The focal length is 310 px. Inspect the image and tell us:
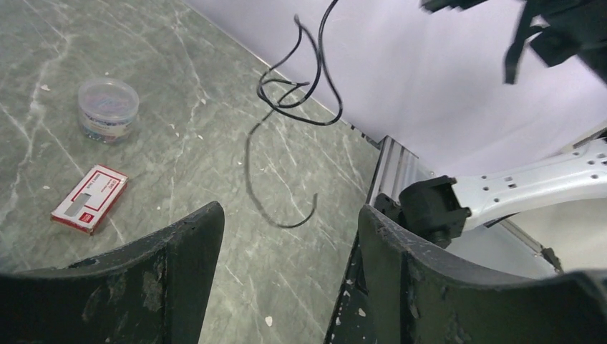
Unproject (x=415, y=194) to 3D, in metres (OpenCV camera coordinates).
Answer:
(0.151, 0.028, 0.414)

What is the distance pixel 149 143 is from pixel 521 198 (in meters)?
0.471

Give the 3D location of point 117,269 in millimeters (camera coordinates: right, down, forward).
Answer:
(-43, 22, 71)

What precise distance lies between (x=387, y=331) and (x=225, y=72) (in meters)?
0.537

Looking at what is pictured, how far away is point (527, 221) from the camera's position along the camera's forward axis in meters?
0.818

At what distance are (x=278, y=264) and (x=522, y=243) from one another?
685mm

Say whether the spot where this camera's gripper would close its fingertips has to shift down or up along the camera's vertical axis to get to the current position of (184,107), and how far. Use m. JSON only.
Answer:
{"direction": "up", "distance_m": 0.117}

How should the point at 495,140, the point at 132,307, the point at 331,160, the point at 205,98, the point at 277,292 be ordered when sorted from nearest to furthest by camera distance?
the point at 132,307 < the point at 277,292 < the point at 205,98 < the point at 331,160 < the point at 495,140

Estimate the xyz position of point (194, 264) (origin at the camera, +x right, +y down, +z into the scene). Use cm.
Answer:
(-3.9, 3.2, 10.9)

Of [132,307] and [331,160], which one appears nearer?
[132,307]

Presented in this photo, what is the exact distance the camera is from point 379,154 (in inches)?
25.67

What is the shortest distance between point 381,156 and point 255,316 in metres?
0.423

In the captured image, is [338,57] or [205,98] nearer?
[205,98]

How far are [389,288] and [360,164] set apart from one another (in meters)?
0.510

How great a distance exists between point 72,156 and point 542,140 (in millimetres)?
776

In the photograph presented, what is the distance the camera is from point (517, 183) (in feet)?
1.252

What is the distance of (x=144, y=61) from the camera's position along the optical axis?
474 millimetres

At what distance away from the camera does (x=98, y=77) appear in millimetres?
417

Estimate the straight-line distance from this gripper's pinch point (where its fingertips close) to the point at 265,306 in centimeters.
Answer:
25.0

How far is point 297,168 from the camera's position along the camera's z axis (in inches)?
19.99

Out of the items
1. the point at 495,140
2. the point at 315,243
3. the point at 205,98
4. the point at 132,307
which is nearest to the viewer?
the point at 132,307

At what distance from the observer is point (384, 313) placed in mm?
104

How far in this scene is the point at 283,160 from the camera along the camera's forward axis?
503 mm

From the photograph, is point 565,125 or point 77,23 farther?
point 565,125

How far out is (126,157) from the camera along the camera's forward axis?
1.225 feet

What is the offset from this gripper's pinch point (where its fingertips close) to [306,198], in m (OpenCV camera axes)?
(0.011, 0.020, 0.333)

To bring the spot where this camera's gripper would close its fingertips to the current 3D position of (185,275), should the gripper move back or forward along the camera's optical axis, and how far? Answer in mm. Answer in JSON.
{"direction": "back", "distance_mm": 47}
